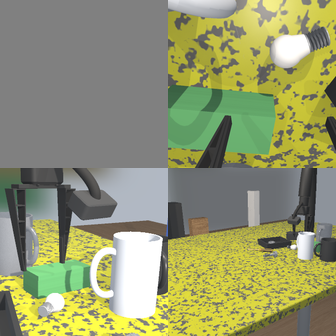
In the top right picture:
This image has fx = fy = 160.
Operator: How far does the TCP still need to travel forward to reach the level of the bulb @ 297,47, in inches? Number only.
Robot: 1.5
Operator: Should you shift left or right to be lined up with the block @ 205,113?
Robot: left
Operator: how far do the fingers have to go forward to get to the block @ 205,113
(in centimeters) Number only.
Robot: 1.7
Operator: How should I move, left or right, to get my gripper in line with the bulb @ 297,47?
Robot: right
